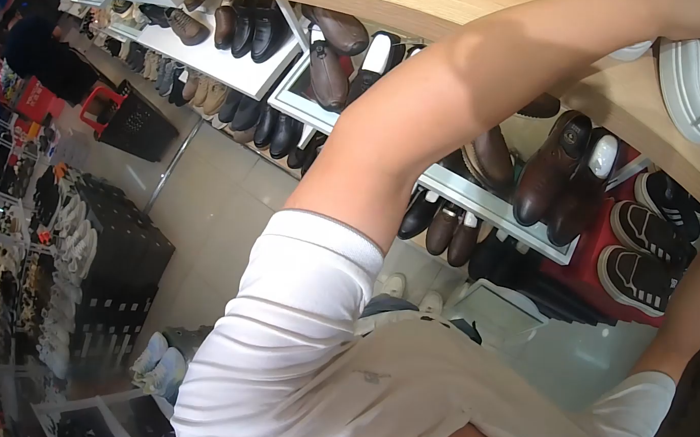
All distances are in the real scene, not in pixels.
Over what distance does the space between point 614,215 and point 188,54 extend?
4.446ft

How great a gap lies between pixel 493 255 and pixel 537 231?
0.508 m

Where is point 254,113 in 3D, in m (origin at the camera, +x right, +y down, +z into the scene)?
(-0.380, -0.405, 1.147)

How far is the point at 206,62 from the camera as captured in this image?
882mm

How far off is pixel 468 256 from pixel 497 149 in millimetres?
595

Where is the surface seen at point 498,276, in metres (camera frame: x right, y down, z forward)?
(0.537, 0.224, 1.041)

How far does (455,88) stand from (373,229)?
95 mm

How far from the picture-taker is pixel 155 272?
5.267 feet

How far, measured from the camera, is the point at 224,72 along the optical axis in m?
0.856

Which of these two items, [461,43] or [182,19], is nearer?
[461,43]

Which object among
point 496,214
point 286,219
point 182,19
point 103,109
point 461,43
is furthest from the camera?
point 103,109

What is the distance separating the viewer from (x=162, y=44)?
0.950 metres

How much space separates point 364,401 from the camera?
0.204 metres

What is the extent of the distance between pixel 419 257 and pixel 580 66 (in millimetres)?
1341

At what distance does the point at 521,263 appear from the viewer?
1007 mm

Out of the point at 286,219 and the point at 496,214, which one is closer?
the point at 286,219

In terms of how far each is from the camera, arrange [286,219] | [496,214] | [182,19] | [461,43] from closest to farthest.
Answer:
[461,43] < [286,219] < [496,214] < [182,19]

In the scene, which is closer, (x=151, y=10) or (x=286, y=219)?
(x=286, y=219)

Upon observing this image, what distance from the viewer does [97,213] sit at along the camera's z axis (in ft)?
4.001

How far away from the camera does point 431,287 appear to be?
1.368 metres

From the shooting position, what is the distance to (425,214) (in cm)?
115.2

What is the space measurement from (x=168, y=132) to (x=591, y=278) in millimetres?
2100

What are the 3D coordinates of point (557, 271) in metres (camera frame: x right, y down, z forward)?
(0.475, 0.135, 0.604)
